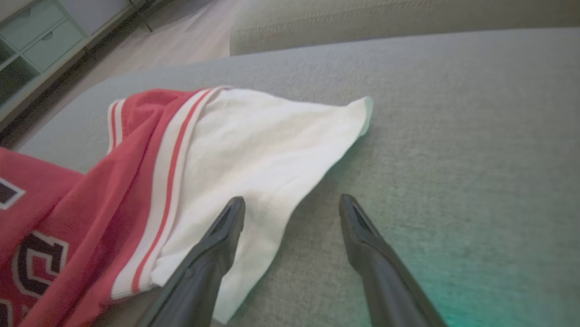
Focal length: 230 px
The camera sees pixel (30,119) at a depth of 168.9 cm.
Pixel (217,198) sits 12.5 cm from the camera.
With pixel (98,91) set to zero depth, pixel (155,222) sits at -25.9 cm.
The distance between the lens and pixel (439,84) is 15.1 cm.
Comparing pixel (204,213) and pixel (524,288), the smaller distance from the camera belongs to pixel (524,288).
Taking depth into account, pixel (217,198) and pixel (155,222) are 4.3 cm apart.
